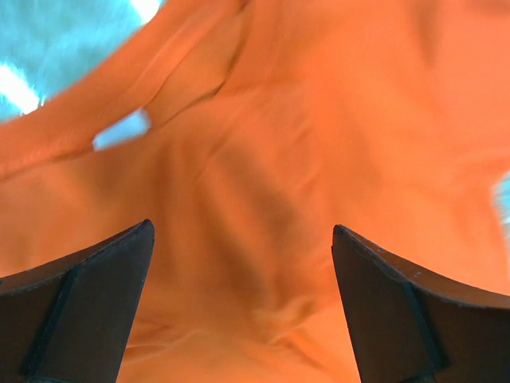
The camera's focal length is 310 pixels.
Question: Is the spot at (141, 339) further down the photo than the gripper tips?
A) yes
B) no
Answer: A) yes

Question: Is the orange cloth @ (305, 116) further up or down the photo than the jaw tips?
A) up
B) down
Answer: A) up

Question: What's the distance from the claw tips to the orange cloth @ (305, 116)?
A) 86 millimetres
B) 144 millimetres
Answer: A) 86 millimetres

